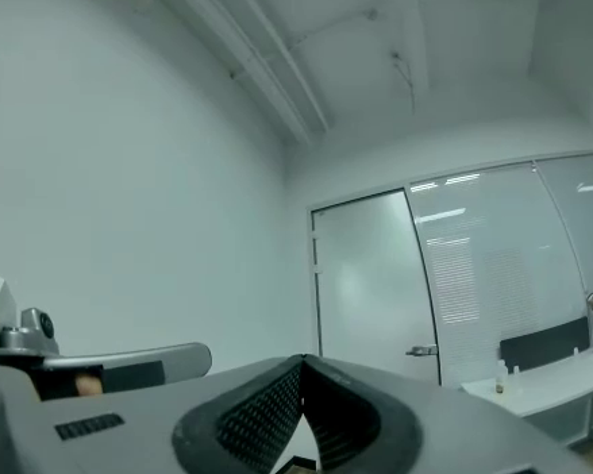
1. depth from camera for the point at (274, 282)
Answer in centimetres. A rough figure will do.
170 cm, roughly.
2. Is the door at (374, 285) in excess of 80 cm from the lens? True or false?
true
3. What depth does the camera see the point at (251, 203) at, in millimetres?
About 1672 mm.
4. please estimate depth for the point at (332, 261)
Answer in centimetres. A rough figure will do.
About 177 cm from the camera.
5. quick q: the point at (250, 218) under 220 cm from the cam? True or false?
true
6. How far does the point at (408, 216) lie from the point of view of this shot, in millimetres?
It's 1588 mm away.
